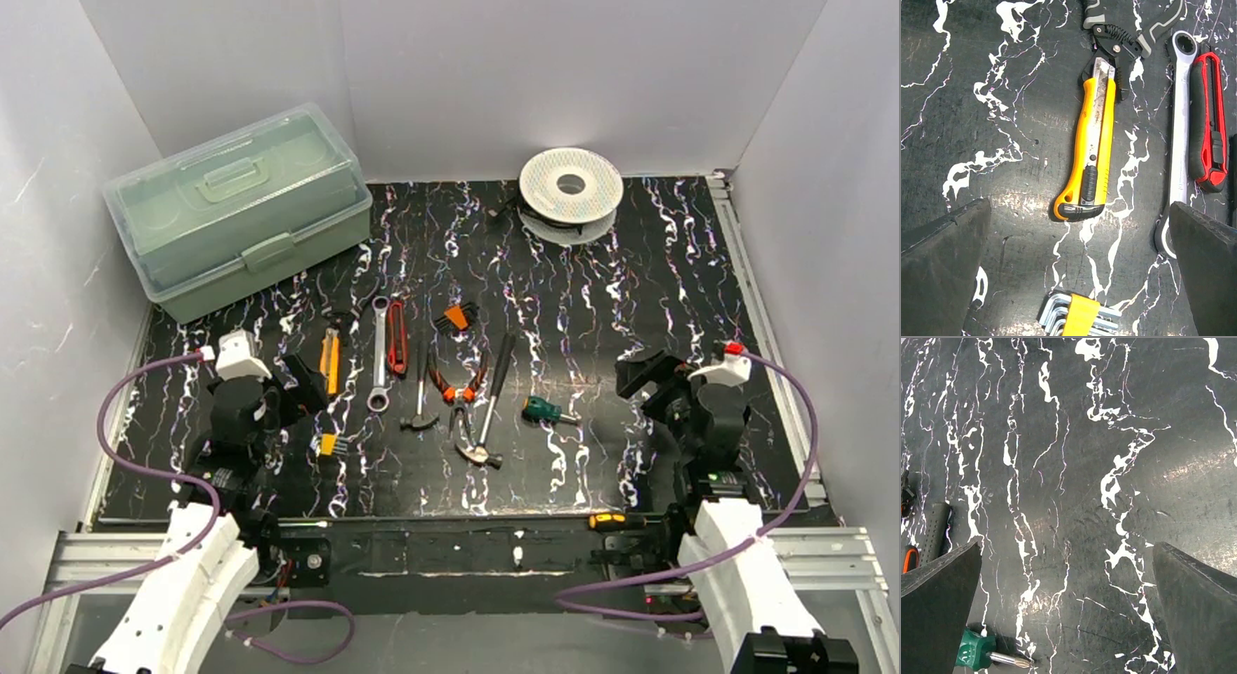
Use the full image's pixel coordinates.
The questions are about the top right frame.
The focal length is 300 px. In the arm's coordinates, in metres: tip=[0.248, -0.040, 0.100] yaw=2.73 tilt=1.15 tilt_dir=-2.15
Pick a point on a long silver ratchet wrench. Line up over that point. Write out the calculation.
Long silver ratchet wrench: pixel (1178, 140)
Spot straight below the gripper: (1038, 221)
Error right in the picture ≈ 0.129 m
Error up in the picture ≈ 0.078 m
Picture right, in the arm's axes = (cos(yaw), sin(yaw)) = (cos(2.73), sin(2.73)) = (-0.916, 0.400)
Picture up, in the arm's axes = (-sin(yaw), cos(yaw)) = (-0.400, -0.916)
Move = error right × picture right + error up × picture up = 0.129 × (-0.916, 0.400) + 0.078 × (-0.400, -0.916) = (-0.149, -0.020) m
Goal = tip + move = (0.248, -0.040) + (-0.149, -0.020) = (0.099, -0.060) m
Length of the move = √((-0.149)² + (-0.020)²) = 0.150 m
Lined up before the move (within 0.02 m)? 0.150 ≥ 0.02, so no
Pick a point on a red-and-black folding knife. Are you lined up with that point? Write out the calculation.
Red-and-black folding knife: pixel (1206, 126)
Spot straight below the gripper: (1038, 221)
Error right in the picture ≈ 0.154 m
Error up in the picture ≈ 0.091 m
Picture right, in the arm's axes = (cos(yaw), sin(yaw)) = (cos(2.73), sin(2.73)) = (-0.916, 0.400)
Picture up, in the arm's axes = (-sin(yaw), cos(yaw)) = (-0.400, -0.916)
Move = error right × picture right + error up × picture up = 0.154 × (-0.916, 0.400) + 0.091 × (-0.400, -0.916) = (-0.177, -0.022) m
Goal = tip + move = (0.248, -0.040) + (-0.177, -0.022) = (0.071, -0.062) m
Length of the move = √((-0.177)² + (-0.022)²) = 0.178 m
Lined up (within 0.02 m)? 0.178 ≥ 0.02, so no
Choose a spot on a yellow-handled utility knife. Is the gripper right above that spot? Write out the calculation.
Yellow-handled utility knife: pixel (1089, 151)
Spot straight below the gripper: (1038, 221)
Error right in the picture ≈ 0.035 m
Error up in the picture ≈ 0.055 m
Picture right, in the arm's axes = (cos(yaw), sin(yaw)) = (cos(2.73), sin(2.73)) = (-0.916, 0.400)
Picture up, in the arm's axes = (-sin(yaw), cos(yaw)) = (-0.400, -0.916)
Move = error right × picture right + error up × picture up = 0.035 × (-0.916, 0.400) + 0.055 × (-0.400, -0.916) = (-0.054, -0.036) m
Goal = tip + move = (0.248, -0.040) + (-0.054, -0.036) = (0.194, -0.076) m
Length of the move = √((-0.054)² + (-0.036)²) = 0.065 m
Lined up (within 0.02 m)? 0.065 ≥ 0.02, so no
